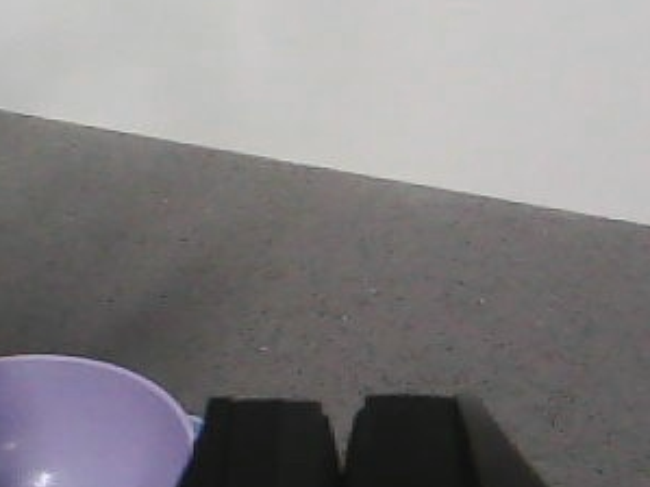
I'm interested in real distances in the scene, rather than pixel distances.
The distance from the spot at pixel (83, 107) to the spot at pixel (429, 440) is 70cm.
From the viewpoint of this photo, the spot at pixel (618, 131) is 66cm away.
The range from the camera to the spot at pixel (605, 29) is 63cm.
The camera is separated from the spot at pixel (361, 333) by 56cm.
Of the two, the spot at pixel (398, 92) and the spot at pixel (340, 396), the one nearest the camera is the spot at pixel (340, 396).
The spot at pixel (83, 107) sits 77cm from the camera.
